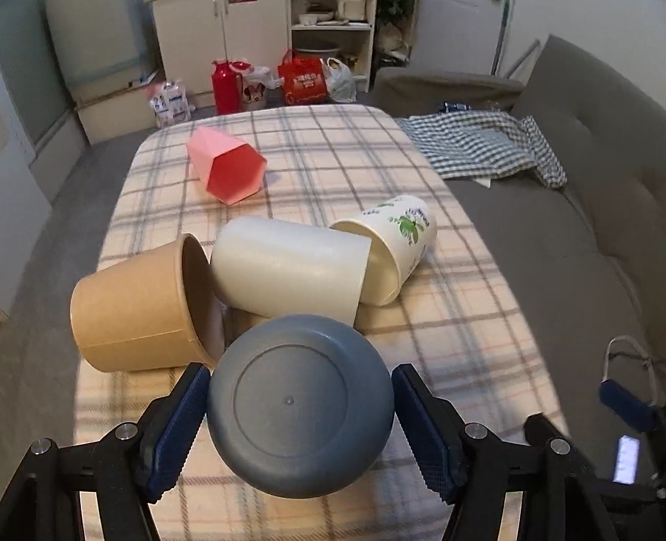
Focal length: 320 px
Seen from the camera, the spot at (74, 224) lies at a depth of 973 mm.
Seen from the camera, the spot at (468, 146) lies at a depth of 762 mm.
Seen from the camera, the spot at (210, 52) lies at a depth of 1310 mm.
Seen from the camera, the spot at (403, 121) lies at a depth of 835 mm.
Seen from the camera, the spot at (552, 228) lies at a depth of 651 mm.
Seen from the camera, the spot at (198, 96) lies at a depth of 1491 mm.
